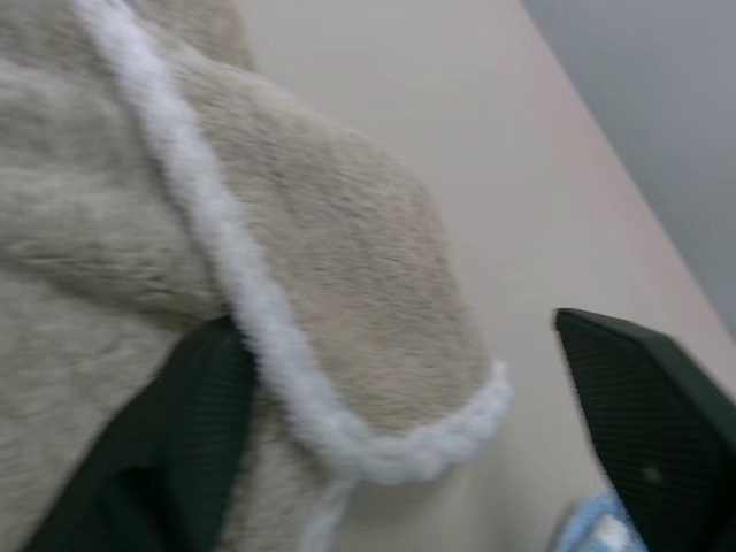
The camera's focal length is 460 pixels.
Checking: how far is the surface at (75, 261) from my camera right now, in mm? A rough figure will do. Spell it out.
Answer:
Seventy-nine millimetres
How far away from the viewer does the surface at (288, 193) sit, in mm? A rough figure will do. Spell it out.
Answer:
One hundred two millimetres
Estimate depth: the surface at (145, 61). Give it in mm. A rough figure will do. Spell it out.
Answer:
Ninety-three millimetres
